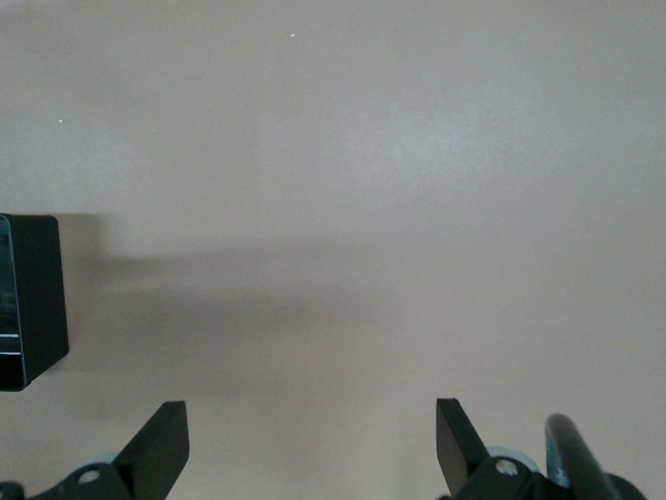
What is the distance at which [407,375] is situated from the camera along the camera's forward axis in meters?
0.65

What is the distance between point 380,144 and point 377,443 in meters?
0.46

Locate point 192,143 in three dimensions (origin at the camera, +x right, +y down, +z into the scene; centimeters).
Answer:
(-20.3, -15.4, 61.5)

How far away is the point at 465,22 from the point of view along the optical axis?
570 millimetres

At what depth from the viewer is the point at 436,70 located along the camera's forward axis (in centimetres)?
58.2

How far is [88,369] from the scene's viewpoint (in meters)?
0.68

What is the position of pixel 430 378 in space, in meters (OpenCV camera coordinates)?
(0.151, 0.198, 0.647)

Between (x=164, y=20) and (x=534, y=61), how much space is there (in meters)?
0.52

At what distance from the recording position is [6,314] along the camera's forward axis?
25.07 inches

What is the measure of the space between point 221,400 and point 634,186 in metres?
0.70

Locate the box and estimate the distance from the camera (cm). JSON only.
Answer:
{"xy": [33, 307], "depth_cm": 57.7}

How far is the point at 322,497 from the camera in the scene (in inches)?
27.06

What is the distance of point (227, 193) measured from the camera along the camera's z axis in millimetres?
623

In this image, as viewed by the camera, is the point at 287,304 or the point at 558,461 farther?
the point at 287,304

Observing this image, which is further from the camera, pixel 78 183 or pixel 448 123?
pixel 78 183

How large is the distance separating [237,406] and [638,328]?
625 mm

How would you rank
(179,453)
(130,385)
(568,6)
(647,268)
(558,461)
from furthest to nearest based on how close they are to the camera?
(130,385) > (647,268) > (568,6) > (179,453) > (558,461)

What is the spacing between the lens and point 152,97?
609 millimetres
